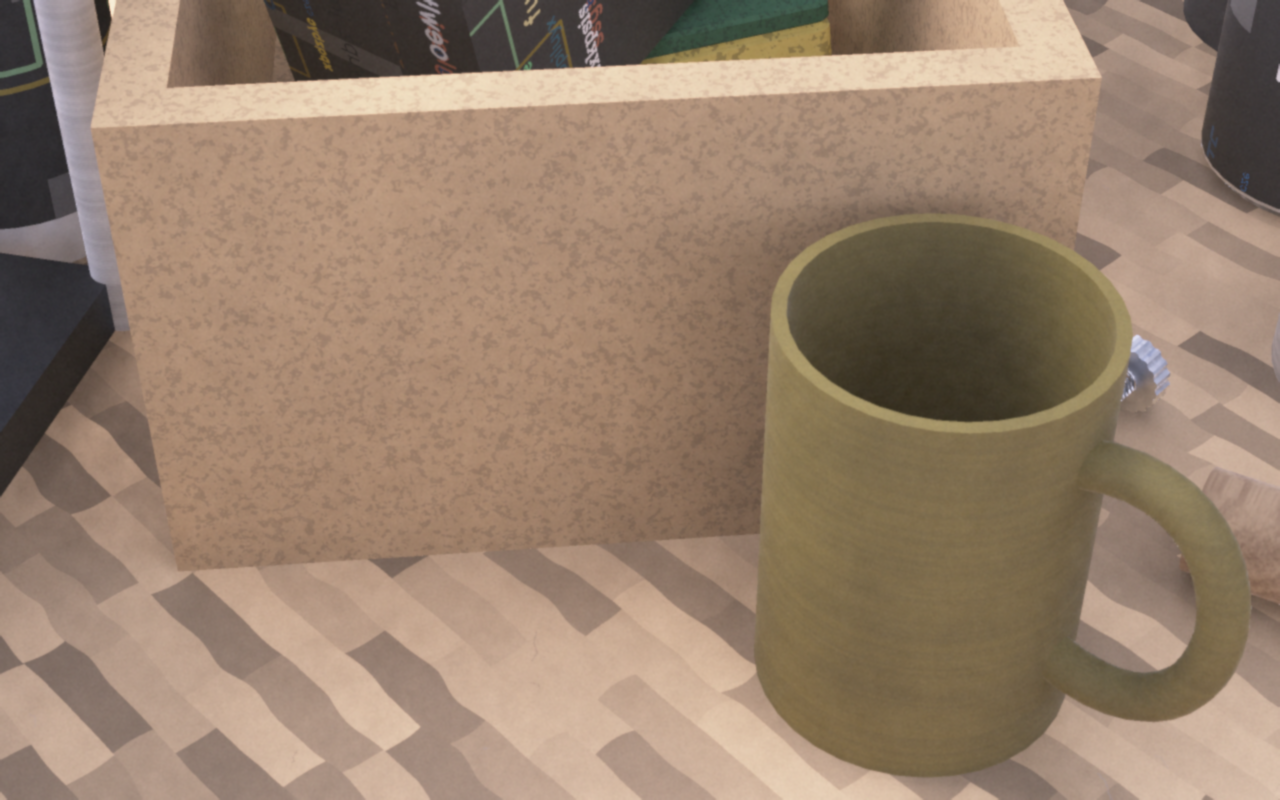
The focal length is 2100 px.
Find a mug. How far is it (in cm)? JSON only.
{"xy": [959, 521], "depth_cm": 39.0}
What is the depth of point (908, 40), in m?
0.540
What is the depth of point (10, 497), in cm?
50.3
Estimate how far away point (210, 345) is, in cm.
44.3
